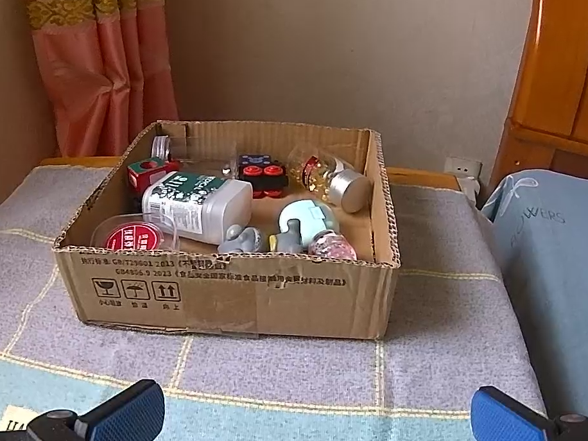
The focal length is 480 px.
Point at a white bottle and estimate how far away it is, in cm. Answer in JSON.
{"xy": [201, 205], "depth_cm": 38.9}
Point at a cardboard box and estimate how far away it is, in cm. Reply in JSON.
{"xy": [194, 289], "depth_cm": 33.4}
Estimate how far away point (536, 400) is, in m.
0.337
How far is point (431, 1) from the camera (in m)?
0.852
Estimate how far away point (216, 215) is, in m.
0.389
